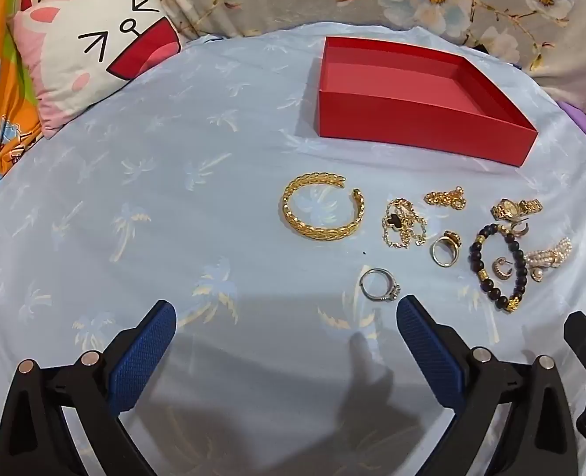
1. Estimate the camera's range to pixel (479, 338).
around 127 mm
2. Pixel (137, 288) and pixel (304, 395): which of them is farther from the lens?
pixel (137, 288)
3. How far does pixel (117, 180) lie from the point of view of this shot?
around 223 mm
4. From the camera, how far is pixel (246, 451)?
around 101 mm
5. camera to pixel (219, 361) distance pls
around 132 mm
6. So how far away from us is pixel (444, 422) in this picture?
around 102 mm
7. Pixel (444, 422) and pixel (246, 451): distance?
around 103 mm
